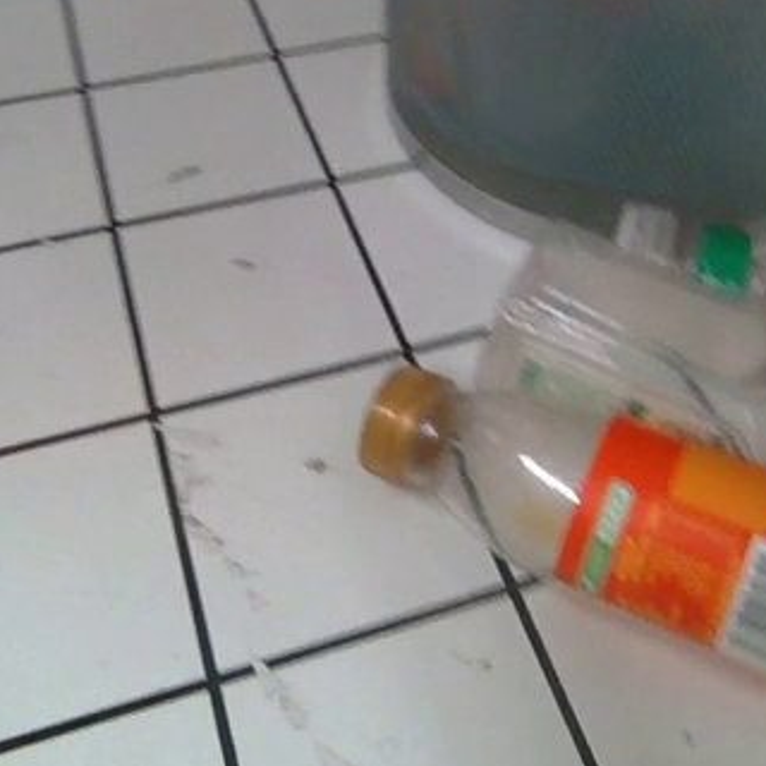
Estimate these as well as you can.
**How far should I advance the hand so its fingertips are level with the orange-labelled bottle at (630, 523)? Answer in a sentence.**
The forward offset of the orange-labelled bottle at (630, 523) from the gripper's fingertips along the gripper's pointing direction is 135 millimeters.

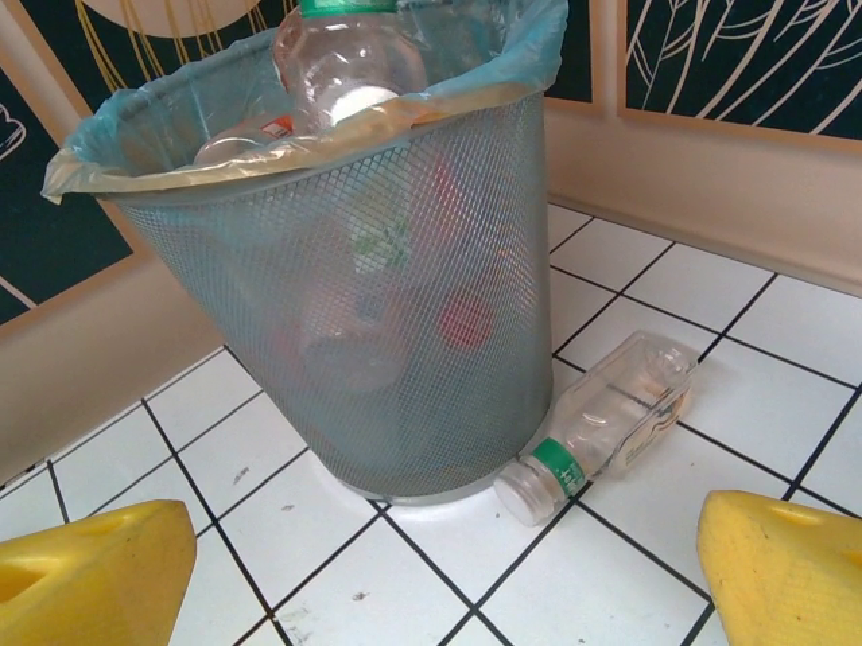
**How far should I advance the hand so its fingertips are level with the bin at (270, 337)? Answer in a sentence.**
The forward offset of the bin at (270, 337) from the gripper's fingertips along the gripper's pointing direction is 170 millimeters.

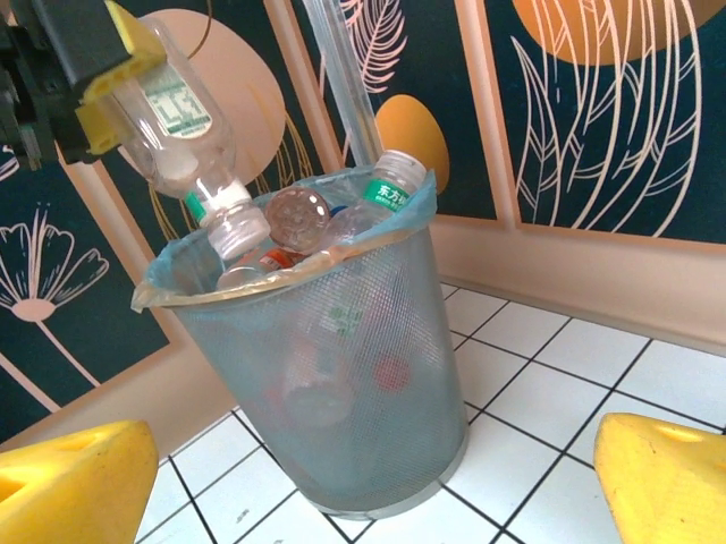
**How far should I advance the hand so its fingertips are level with the heaped bin at (340, 385)? Answer in a sentence.**
The forward offset of the heaped bin at (340, 385) from the gripper's fingertips along the gripper's pointing direction is 204 millimeters.

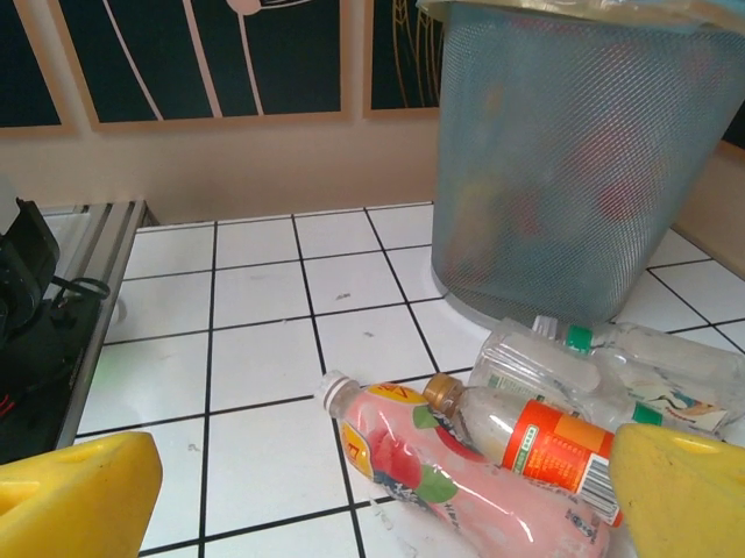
**How far should I advance the hand so its fingertips are level with the pink bottle at (466, 477)? Answer in a sentence.**
The forward offset of the pink bottle at (466, 477) from the gripper's fingertips along the gripper's pointing direction is 124 millimeters.

